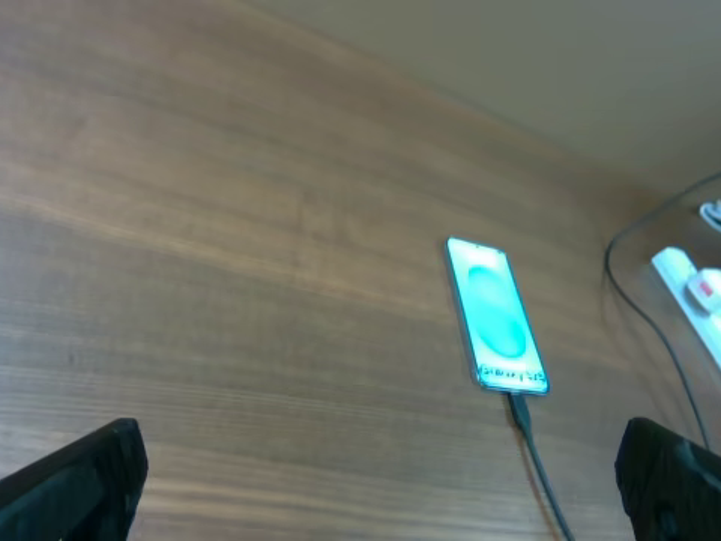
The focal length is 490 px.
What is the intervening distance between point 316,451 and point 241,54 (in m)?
0.39

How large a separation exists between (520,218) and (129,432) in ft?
1.66

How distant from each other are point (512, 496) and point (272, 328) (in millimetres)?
193

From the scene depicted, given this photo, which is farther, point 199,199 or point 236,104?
point 236,104

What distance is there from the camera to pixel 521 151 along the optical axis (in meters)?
0.65

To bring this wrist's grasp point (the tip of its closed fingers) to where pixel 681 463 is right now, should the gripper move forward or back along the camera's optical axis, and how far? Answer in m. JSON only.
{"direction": "back", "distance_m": 0.021}

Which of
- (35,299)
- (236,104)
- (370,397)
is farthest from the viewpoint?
(236,104)

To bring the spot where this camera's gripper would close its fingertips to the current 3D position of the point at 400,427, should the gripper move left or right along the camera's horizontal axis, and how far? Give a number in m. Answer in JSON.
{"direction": "right", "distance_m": 0.022}

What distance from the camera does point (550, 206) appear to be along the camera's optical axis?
1.935 ft

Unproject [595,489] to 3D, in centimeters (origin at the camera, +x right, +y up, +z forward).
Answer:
(17.4, -16.2, 34.9)

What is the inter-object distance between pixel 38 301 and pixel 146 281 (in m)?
0.06

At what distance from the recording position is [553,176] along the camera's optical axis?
647 millimetres

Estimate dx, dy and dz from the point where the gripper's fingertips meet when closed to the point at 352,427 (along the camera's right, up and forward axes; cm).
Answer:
(-0.9, -6.1, 20.1)

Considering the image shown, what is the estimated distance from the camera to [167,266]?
1.020 feet

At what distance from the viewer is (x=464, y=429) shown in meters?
0.33

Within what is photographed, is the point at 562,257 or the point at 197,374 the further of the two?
the point at 562,257

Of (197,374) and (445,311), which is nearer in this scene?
(197,374)

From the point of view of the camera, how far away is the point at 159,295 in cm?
29.6

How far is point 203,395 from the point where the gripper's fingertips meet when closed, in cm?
20.0

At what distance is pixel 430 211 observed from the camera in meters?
0.47

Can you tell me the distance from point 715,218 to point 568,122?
0.37 m

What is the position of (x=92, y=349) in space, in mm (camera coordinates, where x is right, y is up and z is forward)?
(-140, -41, 261)

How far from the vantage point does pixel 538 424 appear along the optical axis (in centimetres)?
36.4

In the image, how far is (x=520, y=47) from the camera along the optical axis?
0.61 m

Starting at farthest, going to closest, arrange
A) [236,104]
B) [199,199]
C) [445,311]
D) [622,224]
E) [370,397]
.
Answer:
1. [622,224]
2. [236,104]
3. [445,311]
4. [199,199]
5. [370,397]

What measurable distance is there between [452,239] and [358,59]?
29.1cm

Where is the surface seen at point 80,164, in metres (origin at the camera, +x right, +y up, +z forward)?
(-0.184, 0.070, 0.329)
